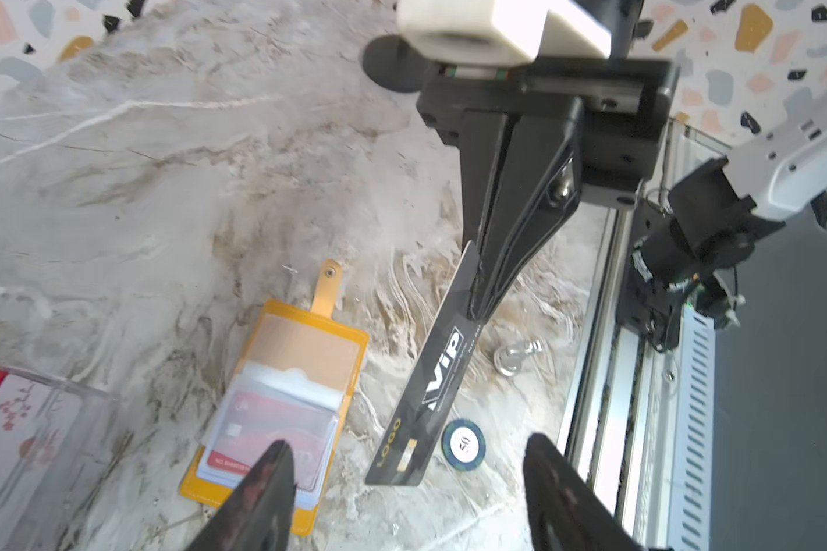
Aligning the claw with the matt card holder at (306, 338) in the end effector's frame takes 3.6 inches left and 6.1 inches down.
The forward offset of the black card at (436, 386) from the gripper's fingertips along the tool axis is 2.0 inches.
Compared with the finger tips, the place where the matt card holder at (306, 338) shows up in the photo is higher.
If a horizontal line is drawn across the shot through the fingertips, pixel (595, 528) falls below it.
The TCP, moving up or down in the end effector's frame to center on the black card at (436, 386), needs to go 1.1 inches down.
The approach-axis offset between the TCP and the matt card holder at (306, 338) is 9.1 inches.
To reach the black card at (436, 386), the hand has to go right.
